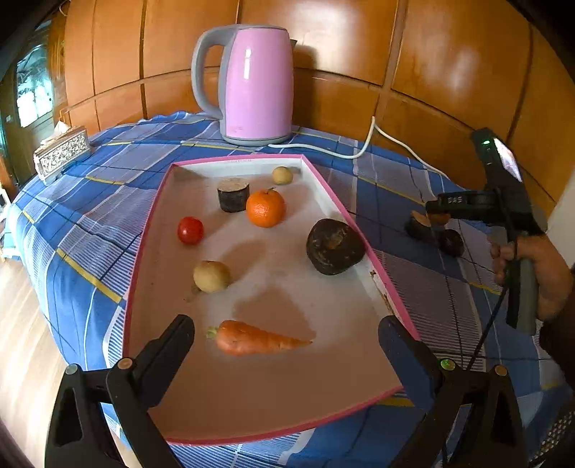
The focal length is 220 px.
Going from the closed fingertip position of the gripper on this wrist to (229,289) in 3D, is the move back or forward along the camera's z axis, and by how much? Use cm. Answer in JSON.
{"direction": "forward", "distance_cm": 3.4}

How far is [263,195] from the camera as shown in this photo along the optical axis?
0.651 ft

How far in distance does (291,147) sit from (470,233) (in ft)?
1.181

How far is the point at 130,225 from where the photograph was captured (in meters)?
0.202

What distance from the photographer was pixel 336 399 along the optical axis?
115 mm

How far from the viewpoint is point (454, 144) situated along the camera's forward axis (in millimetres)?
387

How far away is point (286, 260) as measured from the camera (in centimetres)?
19.1

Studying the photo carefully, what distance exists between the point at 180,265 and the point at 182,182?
142 mm

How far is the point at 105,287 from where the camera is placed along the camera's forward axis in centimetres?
14.9

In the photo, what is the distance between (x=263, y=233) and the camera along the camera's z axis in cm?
21.1

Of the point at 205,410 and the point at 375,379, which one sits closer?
the point at 205,410

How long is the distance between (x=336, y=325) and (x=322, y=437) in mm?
83

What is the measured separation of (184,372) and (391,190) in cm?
35.9

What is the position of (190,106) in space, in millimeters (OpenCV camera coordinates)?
(-289, -440, 522)

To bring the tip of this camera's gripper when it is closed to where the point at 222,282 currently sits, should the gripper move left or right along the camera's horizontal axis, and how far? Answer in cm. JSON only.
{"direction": "left", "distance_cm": 4.5}

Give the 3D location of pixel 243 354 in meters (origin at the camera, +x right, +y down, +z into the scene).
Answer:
(-0.025, 0.062, 0.121)

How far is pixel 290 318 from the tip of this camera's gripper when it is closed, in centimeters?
2.8

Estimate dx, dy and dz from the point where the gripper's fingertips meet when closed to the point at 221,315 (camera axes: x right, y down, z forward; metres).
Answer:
(-0.046, 0.011, 0.019)

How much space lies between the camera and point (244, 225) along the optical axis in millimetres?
216

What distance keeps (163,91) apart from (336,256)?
746 millimetres

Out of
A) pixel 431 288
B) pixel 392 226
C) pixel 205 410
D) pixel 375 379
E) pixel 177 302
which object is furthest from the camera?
pixel 392 226

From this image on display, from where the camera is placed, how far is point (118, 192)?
0.254m

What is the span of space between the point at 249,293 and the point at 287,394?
0.079 m

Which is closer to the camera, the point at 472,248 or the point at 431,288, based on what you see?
the point at 431,288

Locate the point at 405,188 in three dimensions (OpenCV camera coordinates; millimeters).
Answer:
(212, -110, 337)

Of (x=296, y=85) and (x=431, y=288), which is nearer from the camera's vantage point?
(x=431, y=288)

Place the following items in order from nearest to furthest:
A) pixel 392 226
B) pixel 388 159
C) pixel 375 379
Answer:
pixel 375 379 → pixel 392 226 → pixel 388 159
